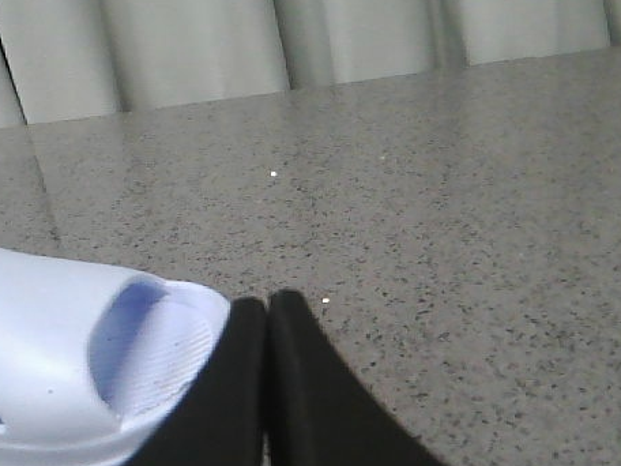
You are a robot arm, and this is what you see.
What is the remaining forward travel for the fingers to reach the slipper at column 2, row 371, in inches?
3.3 inches along the approach axis.

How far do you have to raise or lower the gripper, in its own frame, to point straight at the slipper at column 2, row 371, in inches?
It's 2.8 inches down.

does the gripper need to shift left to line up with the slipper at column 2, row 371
Yes

